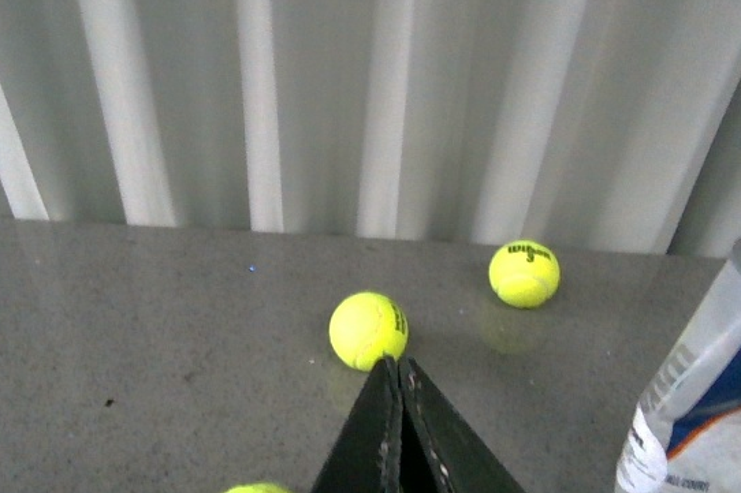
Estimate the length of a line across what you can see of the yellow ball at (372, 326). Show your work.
True size ≈ 6.4 cm
Endpoints: (332, 343), (403, 314)
Size in the image = √((403 - 332)² + (343 - 314)²) = 77 px
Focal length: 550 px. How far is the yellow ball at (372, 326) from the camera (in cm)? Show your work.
Depth = focal length × true size / size in the image = 550 × 6.4 / 77 = 45.7 cm
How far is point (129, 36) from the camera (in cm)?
54.7
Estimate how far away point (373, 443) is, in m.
0.075
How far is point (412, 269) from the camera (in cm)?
62.4
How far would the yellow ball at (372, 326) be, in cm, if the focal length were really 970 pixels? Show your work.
Depth = focal length × true size / size in the image = 970 × 6.4 / 77 = 80.6 cm
